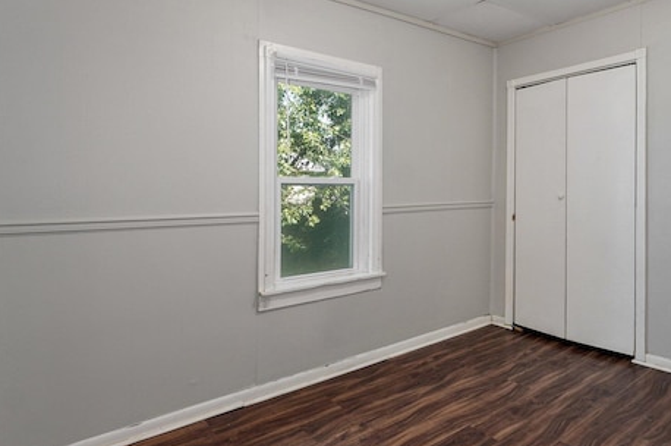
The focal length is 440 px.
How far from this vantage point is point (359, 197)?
3.21m

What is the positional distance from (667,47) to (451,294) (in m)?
2.35

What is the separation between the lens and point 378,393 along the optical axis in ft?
8.98

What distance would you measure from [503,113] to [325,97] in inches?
70.5

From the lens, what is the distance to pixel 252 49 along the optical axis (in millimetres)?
2644

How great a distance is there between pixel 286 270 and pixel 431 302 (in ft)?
4.35

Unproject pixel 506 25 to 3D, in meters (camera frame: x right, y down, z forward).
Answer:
(1.38, -1.59, 3.46)

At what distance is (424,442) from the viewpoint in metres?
2.20

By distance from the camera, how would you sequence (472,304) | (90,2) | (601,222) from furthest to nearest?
1. (472,304)
2. (601,222)
3. (90,2)

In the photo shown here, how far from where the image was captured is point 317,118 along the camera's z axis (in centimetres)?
300

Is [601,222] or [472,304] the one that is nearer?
[601,222]

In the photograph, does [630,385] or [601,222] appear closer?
[630,385]

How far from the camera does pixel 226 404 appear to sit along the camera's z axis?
2614 mm

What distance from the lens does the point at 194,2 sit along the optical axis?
2.45m

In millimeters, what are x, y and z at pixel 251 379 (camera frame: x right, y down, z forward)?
(-489, 927, 2713)

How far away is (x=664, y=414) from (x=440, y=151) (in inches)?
89.4

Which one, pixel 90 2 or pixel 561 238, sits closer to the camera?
pixel 90 2

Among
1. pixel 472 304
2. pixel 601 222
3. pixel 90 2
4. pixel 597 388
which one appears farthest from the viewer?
pixel 472 304

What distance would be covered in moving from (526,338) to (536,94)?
205cm

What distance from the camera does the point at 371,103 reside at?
10.3 feet

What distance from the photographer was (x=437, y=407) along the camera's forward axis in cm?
255

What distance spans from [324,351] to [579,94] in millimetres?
2719

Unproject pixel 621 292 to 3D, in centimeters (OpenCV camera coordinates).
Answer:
(211, 51, 311)
